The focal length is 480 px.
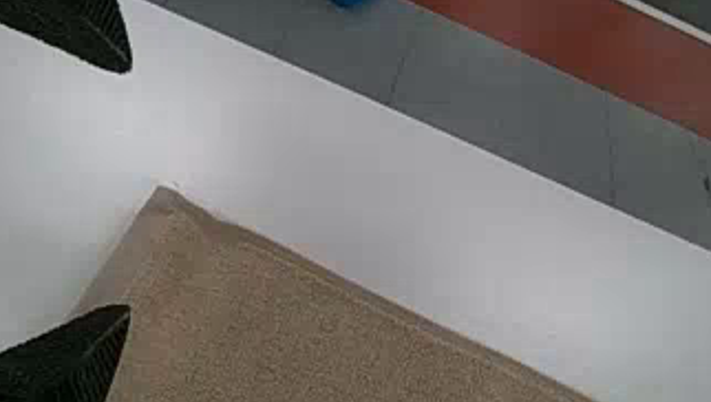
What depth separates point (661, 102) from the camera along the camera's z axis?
2.105 m

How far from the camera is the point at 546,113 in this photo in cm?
180.7

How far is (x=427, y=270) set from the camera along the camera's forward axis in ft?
1.016

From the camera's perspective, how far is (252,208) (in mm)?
292

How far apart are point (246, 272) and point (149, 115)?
0.126 metres

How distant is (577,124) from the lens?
1.826 metres

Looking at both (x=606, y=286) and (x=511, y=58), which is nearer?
(x=606, y=286)

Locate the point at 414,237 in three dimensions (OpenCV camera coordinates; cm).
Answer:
(3.8, 2.4, 32.0)

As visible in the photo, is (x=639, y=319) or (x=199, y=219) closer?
(x=199, y=219)

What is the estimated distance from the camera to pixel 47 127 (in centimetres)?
27.6

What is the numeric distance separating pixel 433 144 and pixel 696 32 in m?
2.945

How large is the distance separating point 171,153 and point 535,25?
2.172 meters

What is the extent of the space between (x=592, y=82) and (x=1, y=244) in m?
2.182

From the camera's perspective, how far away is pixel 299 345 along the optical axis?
25.8 centimetres

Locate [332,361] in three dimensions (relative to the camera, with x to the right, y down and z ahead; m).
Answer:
(-0.013, 0.086, 0.259)

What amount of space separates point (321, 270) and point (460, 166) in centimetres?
14.4

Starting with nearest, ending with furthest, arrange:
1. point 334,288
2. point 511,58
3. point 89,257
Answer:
point 89,257 < point 334,288 < point 511,58

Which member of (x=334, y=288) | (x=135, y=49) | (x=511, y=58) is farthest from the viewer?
(x=511, y=58)

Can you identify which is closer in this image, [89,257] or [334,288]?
[89,257]

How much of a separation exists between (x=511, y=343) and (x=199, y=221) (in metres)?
0.203

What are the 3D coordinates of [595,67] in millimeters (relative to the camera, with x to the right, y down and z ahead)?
(1014, -570, 2092)

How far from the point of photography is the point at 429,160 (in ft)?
1.182

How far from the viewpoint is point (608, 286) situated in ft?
1.154
